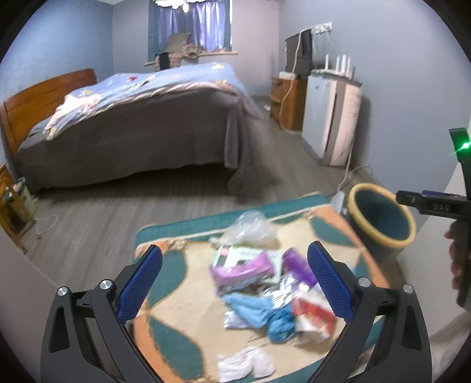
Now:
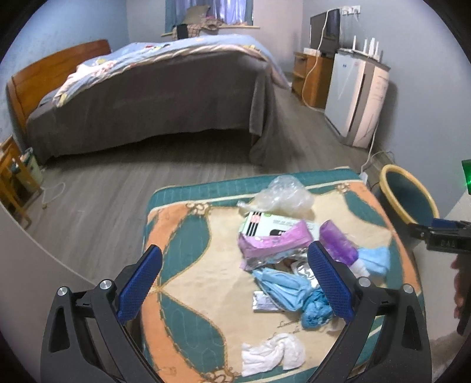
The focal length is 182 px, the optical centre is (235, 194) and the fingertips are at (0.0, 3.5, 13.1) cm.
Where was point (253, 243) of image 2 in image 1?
[221, 273]
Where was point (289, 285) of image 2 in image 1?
[254, 306]
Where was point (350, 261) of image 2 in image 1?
[313, 283]
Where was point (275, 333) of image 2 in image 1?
[245, 346]
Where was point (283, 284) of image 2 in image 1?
[249, 306]
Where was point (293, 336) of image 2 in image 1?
[261, 348]
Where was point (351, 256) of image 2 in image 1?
[313, 278]
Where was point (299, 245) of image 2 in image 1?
[260, 273]
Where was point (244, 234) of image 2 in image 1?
[214, 266]
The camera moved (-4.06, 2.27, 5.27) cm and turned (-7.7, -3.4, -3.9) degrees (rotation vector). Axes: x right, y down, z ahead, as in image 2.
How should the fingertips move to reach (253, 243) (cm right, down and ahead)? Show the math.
In image 1: (221, 273)
Lens distortion: too large to triangulate
Depth: about 26.0 cm
Right of the camera: about 2.6 cm
Down from the camera: about 7.2 cm
From the fingertips = (right, down, depth) - fingertips = (2.6, 7.2, 26.0) - (0.0, 3.5, 13.1) = (2.6, 3.7, 12.9) cm
Would closing now pinch that exact spot? no
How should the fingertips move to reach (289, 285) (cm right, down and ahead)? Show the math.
In image 1: (254, 306)
Lens distortion: too large to triangulate
Depth: about 22.3 cm
Right of the camera: about 7.5 cm
Down from the camera: about 12.8 cm
From the fingertips = (right, down, depth) - fingertips = (7.5, 12.8, 22.3) - (0.0, 3.5, 13.1) = (7.5, 9.3, 9.2) cm
Would closing now pinch that exact spot? no
